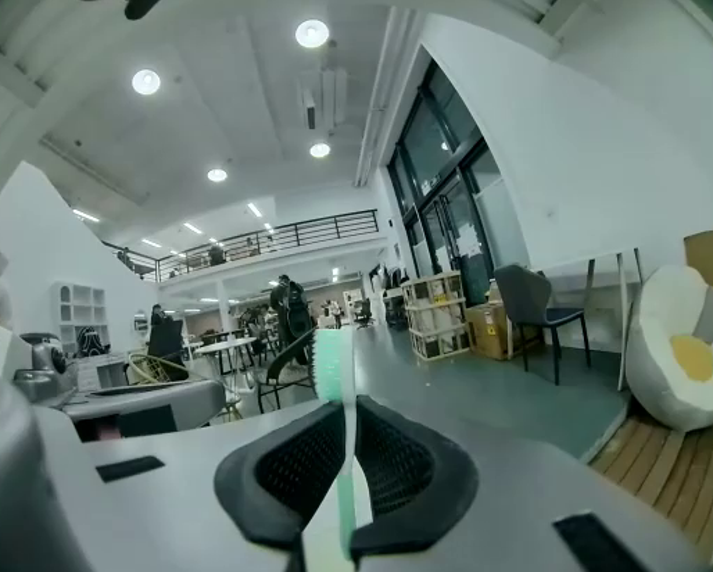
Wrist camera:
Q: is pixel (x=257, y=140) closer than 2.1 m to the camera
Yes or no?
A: No
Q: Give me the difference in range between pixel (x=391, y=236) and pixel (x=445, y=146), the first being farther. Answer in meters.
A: 2.34
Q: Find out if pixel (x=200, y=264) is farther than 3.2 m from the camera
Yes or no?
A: Yes
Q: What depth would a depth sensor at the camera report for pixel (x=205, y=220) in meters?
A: 5.70
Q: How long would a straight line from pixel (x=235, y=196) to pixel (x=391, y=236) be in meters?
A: 4.70
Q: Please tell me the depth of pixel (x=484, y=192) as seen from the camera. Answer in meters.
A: 2.59
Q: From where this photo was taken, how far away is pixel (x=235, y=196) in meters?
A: 5.44
